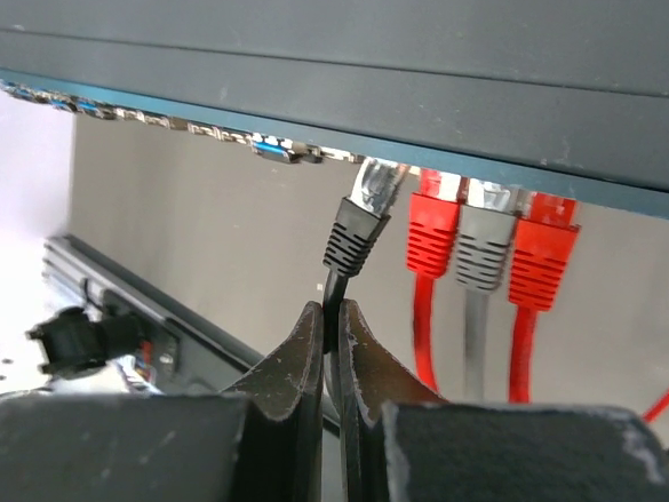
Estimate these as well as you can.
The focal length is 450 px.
- Estimate the real-world distance between the spot at pixel (437, 38) and the grey plug at pixel (486, 241).
- Estimated: 2.0 in.
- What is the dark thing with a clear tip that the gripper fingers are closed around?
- It is a network cable with a clear plastic connector on its end.
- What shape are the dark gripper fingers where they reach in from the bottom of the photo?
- They are wedge-shaped, tapering towards their tips.
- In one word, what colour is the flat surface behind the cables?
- Grey
- From where the camera is, is the spot at pixel (437, 38) the more distant one compared to the red plug at pixel (435, 229)? True or false?
- False.
